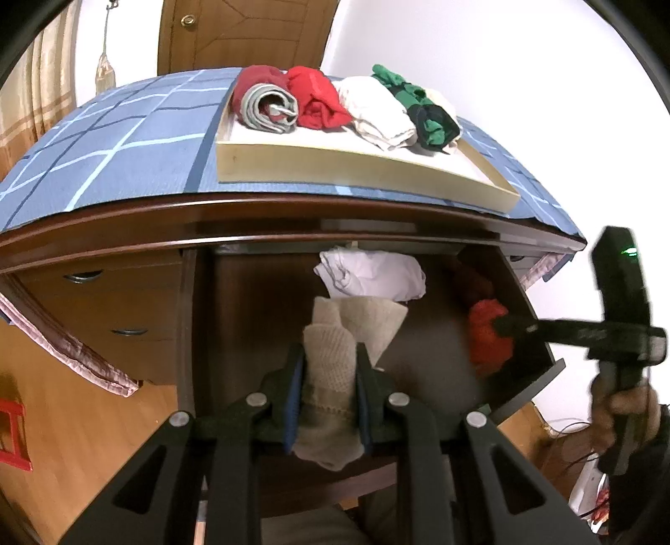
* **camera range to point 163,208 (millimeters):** 138
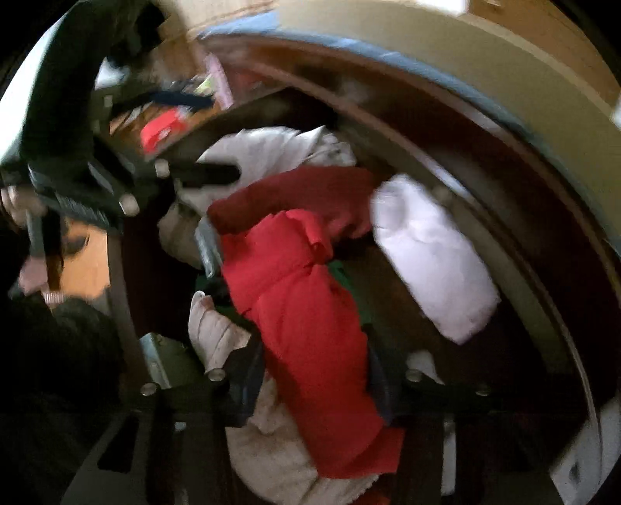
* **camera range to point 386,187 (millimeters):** 189
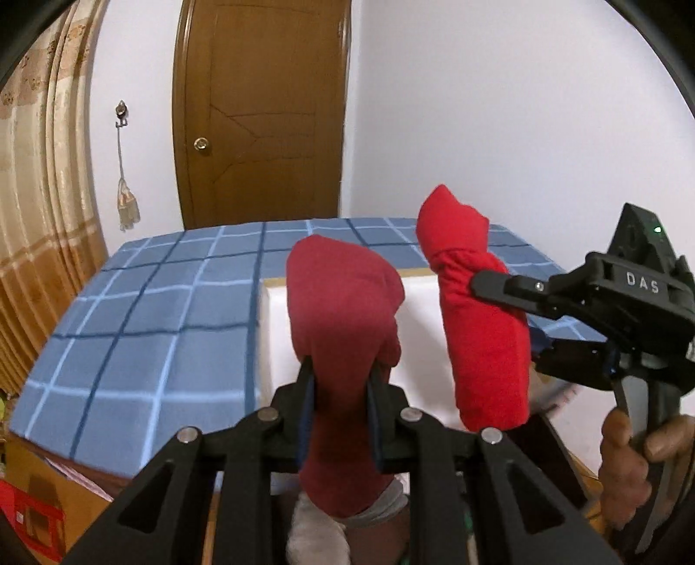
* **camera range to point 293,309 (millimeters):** 123
